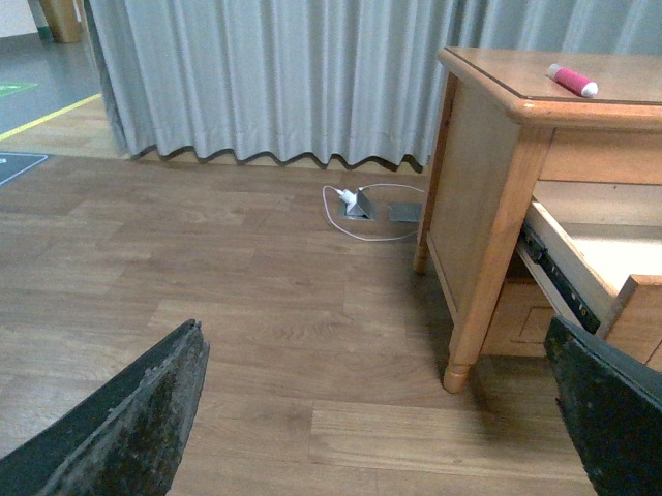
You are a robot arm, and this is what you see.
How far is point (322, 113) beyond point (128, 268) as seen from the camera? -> 47 cm.
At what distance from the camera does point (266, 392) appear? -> 73 cm.
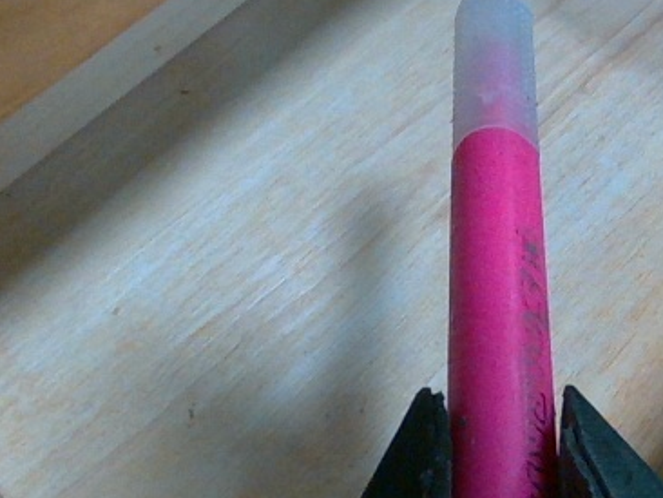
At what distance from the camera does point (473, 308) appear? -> 11 cm.
